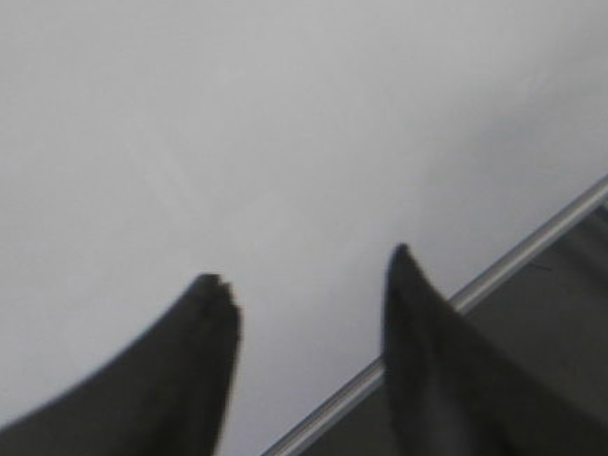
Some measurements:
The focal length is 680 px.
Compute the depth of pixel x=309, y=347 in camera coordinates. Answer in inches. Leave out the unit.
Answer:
15.4
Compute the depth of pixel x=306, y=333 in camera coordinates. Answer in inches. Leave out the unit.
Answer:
15.2
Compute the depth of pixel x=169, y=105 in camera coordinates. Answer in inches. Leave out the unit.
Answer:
11.8
